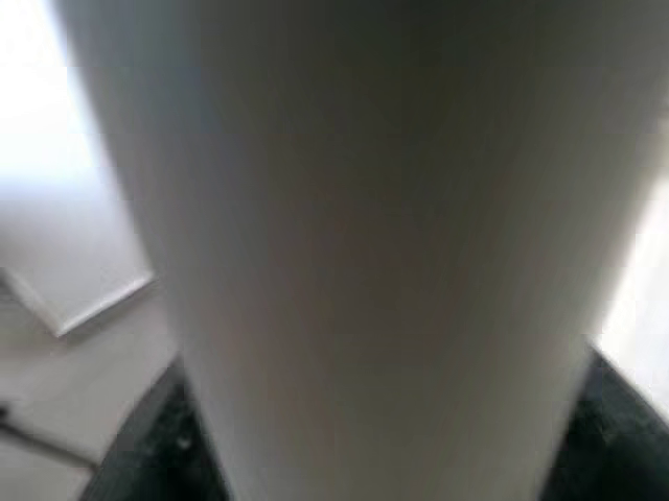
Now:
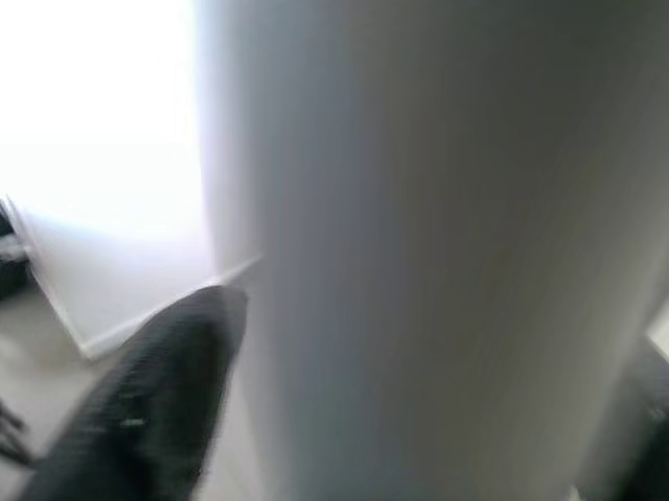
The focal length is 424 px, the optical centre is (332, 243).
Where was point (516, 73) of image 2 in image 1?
out of view
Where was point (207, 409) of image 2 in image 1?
on the gripper
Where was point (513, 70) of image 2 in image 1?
out of view
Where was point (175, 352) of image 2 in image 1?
on the gripper
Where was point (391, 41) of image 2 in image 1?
out of view
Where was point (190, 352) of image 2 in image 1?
on the gripper
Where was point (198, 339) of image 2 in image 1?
on the gripper
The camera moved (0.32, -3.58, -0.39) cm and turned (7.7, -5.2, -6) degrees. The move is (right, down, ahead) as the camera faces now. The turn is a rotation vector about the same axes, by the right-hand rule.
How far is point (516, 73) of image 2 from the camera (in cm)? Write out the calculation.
Same point in image 1: out of view, so can't triangulate
Depth ≈ 11.4 cm
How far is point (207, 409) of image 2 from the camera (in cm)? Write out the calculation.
Same point in image 1: it moves with the camera, so can't triangulate
Depth ≈ 7.8 cm
